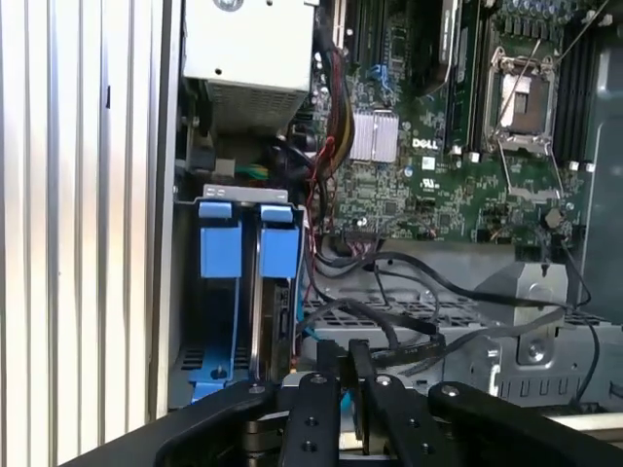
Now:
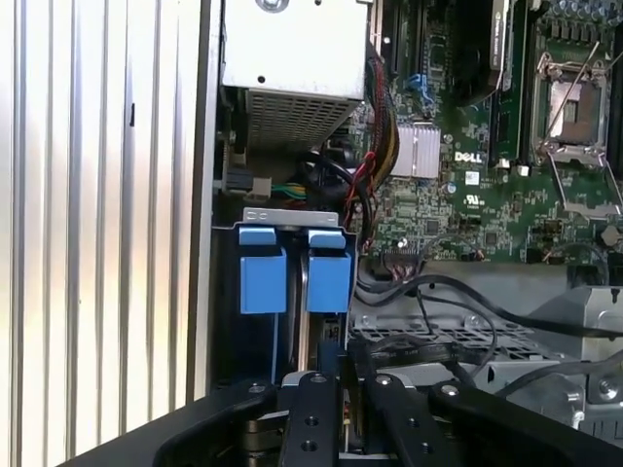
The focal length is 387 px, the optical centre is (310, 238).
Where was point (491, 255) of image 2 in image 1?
[444, 234]
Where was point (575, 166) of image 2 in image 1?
[524, 154]
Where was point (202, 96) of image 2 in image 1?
[165, 86]
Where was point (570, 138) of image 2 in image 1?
[520, 128]
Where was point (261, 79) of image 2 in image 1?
[218, 71]
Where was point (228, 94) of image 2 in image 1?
[191, 84]
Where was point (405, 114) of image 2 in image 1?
[367, 102]
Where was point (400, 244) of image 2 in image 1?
[360, 223]
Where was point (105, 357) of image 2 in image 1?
[84, 324]
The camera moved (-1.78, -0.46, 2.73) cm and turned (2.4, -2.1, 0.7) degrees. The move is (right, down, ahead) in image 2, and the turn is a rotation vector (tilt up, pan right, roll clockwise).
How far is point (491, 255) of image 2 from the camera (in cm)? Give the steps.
In image 1: (444, 234)
Lens distortion: small
Corrected for the turn = (444, 234) rotated by (-2.4, 2.1, -0.7) degrees = (460, 249)
Parallax in x = 460 - 491 = -31 px
Pixels from centre = 460 - 310 = 150 px
Depth = (focal length * move right - pixels from centre * move ahead) / parallax = (387 * (-1.78) - 150 * 2.73) / (-31) = (-688.86 - 409.5) / (-31) = -1098.36 / (-31) = 35.4 cm
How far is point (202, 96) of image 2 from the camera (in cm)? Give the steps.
In image 1: (165, 86)
Lens distortion: small
Corrected for the turn = (165, 86) rotated by (-2.4, 2.1, -0.7) degrees = (181, 108)
Parallax in x = 181 - 202 = -21 px
Pixels from centre = 181 - 310 = -129 px
Depth = (focal length * move right - pixels from centre * move ahead) / parallax = (387 * (-1.78) - (-129) * 2.73) / (-21) = (-688.86 - (-352.17)) / (-21) = -336.69 / (-21) = 16.0 cm
